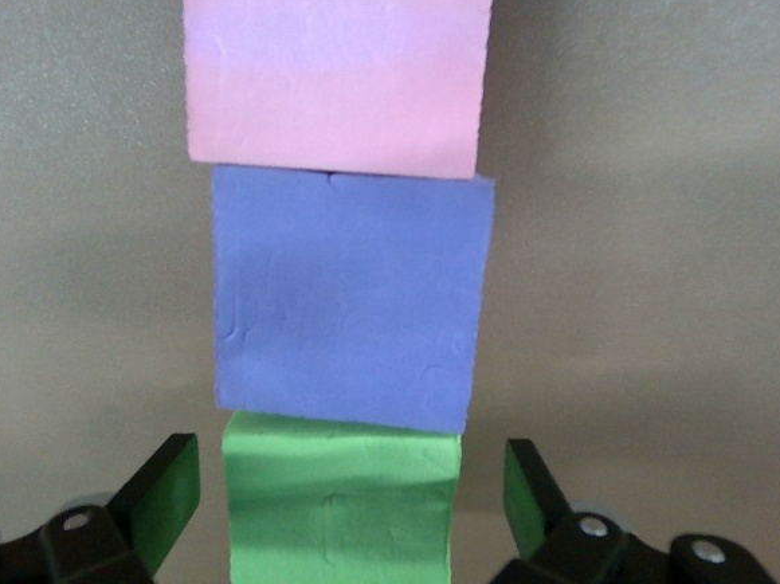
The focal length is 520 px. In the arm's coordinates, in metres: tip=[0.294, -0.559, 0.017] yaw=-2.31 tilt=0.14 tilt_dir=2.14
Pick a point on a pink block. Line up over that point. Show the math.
Pink block: pixel (334, 53)
Where the gripper would land: (352, 464)
Gap right in the image: about 0.005 m (measured parallel to the ground, though from here the point appears left of the landing spot)
Gap up in the image: about 0.115 m
Image right, in the arm's axes = (cos(yaw), sin(yaw)) = (cos(-2.31), sin(-2.31)) = (-0.674, -0.739)
Image up, in the arm's axes = (-sin(yaw), cos(yaw)) = (0.739, -0.674)
Move = gap right * image right + gap up * image up = 0.005 * (-0.674, -0.739) + 0.115 * (0.739, -0.674) = (0.082, -0.081) m
Goal = tip + move = (0.294, -0.559) + (0.082, -0.081) = (0.376, -0.640) m
Distance to move = sqrt(0.082^2 + (-0.081)^2) = 0.115 m
Lined up before moving (within 0.02 m)? 0.115 >= 0.02, so no
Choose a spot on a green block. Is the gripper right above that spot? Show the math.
Green block: pixel (337, 502)
Where the gripper would land: (352, 464)
Gap right in the image: about 0.000 m
Gap up in the image: about 0.011 m (measured parallel to the ground, though from here the point appears below the landing spot)
Image right, in the arm's axes = (cos(yaw), sin(yaw)) = (cos(-2.31), sin(-2.31)) = (-0.674, -0.739)
Image up, in the arm's axes = (-sin(yaw), cos(yaw)) = (0.739, -0.674)
Move = gap right * image right + gap up * image up = 0.000 * (-0.674, -0.739) + 0.011 * (0.739, -0.674) = (0.008, -0.007) m
Goal = tip + move = (0.294, -0.559) + (0.008, -0.007) = (0.302, -0.566) m
Distance to move = sqrt(0.008^2 + (-0.007)^2) = 0.011 m
Lined up (within 0.02 m)? 0.011 < 0.02, so yes
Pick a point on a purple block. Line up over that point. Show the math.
Purple block: pixel (349, 274)
Where the gripper would land: (352, 464)
Gap right in the image: about 0.005 m
Gap up in the image: about 0.070 m
Image right, in the arm's axes = (cos(yaw), sin(yaw)) = (cos(-2.31), sin(-2.31)) = (-0.674, -0.739)
Image up, in the arm's axes = (-sin(yaw), cos(yaw)) = (0.739, -0.674)
Move = gap right * image right + gap up * image up = 0.005 * (-0.674, -0.739) + 0.070 * (0.739, -0.674) = (0.048, -0.051) m
Goal = tip + move = (0.294, -0.559) + (0.048, -0.051) = (0.342, -0.610) m
Distance to move = sqrt(0.048^2 + (-0.051)^2) = 0.070 m
Lined up before moving (within 0.02 m)? 0.070 >= 0.02, so no
